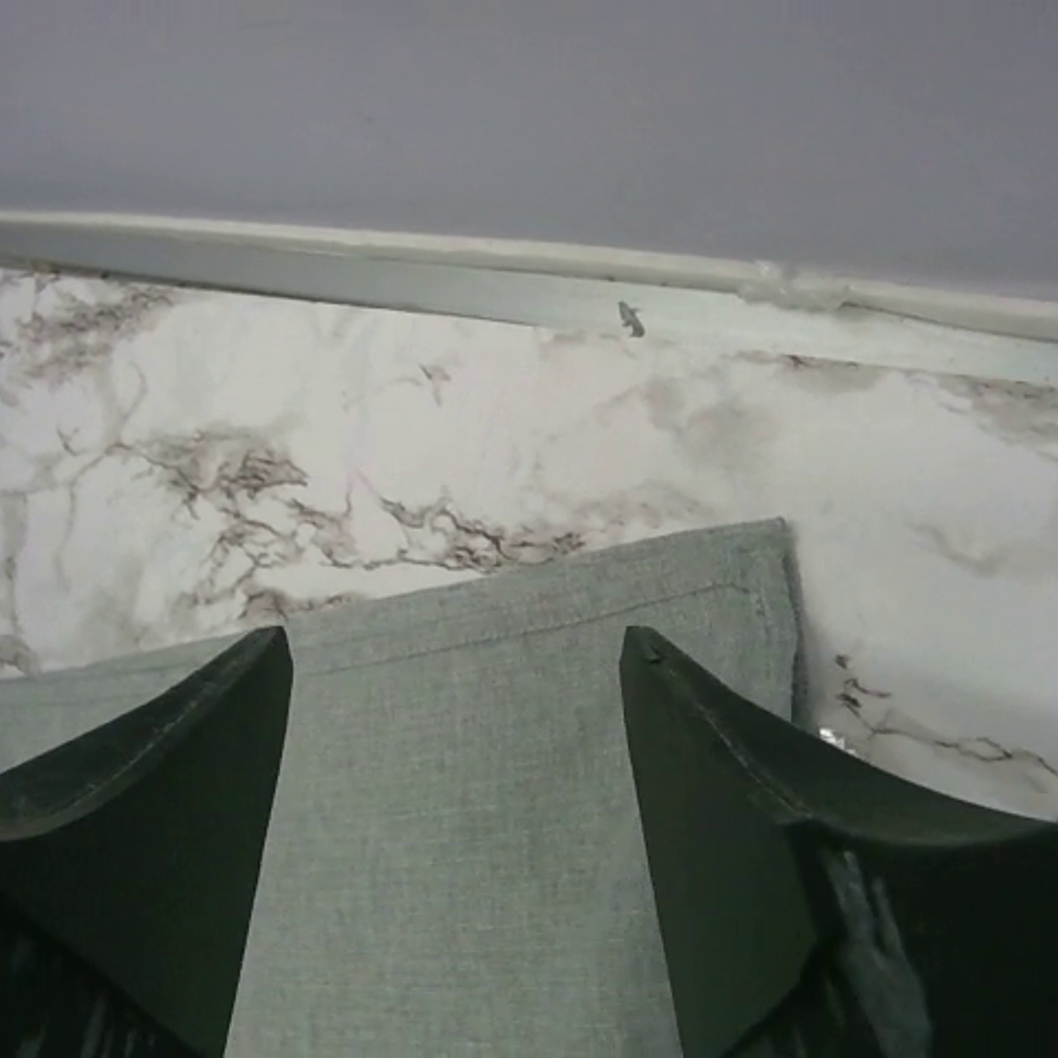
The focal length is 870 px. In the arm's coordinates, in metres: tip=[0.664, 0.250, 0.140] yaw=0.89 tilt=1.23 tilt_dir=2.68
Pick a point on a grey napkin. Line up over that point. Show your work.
Grey napkin: pixel (455, 904)
Spot straight below the gripper: (679, 703)
Gap right in the image ~ -0.077 m
Gap up in the image ~ -0.056 m
Image right, in the arm's axes = (cos(yaw), sin(yaw)) = (cos(0.89), sin(0.89)) = (0.629, 0.777)
Image up, in the arm's axes = (-sin(yaw), cos(yaw)) = (-0.777, 0.629)
Move = gap right * image right + gap up * image up = -0.077 * (0.629, 0.777) + (-0.056) * (-0.777, 0.629) = (-0.005, -0.095) m
Target = tip + move = (0.664, 0.250) + (-0.005, -0.095) = (0.659, 0.155) m
Distance to move = sqrt((-0.005)**2 + (-0.095)**2) = 0.095 m
Lined up before the move (within 0.02 m)? 0.095 >= 0.02, so no
